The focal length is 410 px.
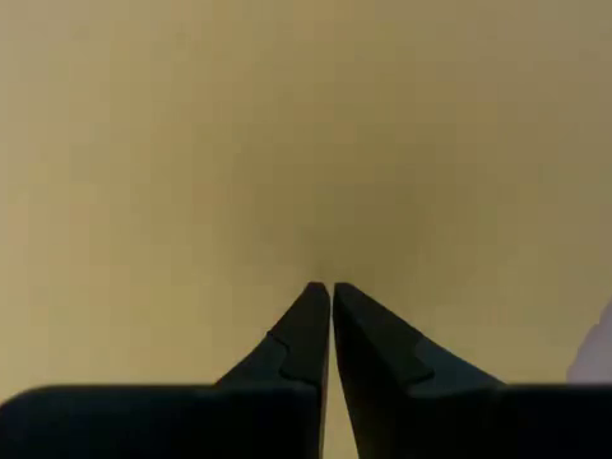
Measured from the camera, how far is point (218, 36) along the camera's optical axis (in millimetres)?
102

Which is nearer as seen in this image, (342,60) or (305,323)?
(305,323)

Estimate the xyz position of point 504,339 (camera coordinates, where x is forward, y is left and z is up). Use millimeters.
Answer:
(119, -57, -32)

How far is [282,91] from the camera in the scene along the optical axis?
104mm

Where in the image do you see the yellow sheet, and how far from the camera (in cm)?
[267, 128], 10.5 cm

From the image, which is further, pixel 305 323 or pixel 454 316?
pixel 454 316

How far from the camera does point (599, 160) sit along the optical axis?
0.106m

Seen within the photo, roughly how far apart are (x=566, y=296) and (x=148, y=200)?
116 millimetres

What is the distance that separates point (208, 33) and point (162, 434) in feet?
0.311

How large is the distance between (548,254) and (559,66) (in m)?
0.048

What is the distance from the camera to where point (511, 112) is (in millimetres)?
104

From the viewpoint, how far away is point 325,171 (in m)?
0.107

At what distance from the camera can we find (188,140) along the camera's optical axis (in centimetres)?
10.6

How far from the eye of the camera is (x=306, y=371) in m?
0.061

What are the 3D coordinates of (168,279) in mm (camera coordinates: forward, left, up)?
(111, 37, -14)

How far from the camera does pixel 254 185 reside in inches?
4.26

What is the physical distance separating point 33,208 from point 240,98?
0.197ft

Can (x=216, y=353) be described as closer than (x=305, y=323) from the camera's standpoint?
No
